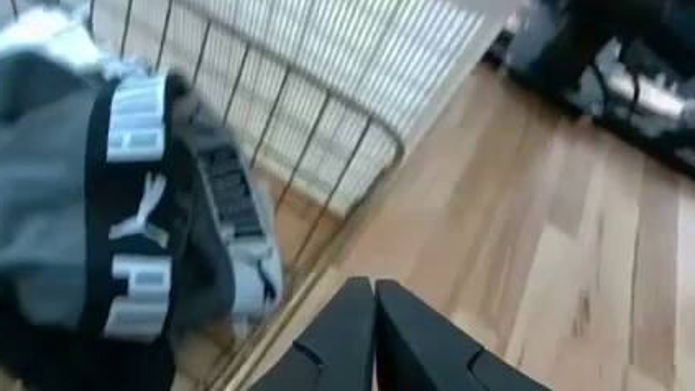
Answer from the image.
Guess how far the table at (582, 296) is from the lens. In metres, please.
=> It's 0.449 metres away.
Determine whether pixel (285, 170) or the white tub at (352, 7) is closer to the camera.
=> The white tub at (352, 7) is closer.
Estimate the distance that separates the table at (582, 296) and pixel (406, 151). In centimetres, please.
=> Approximately 22.0 centimetres.
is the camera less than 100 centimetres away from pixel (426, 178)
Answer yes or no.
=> yes
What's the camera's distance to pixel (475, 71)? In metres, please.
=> I'd say 0.635 metres.
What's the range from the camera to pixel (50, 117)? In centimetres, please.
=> Depth: 24.1 centimetres.
